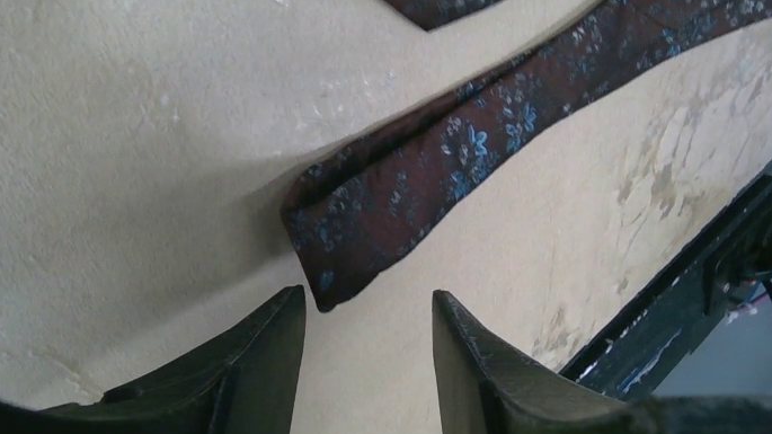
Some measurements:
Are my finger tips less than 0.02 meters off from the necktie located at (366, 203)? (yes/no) no
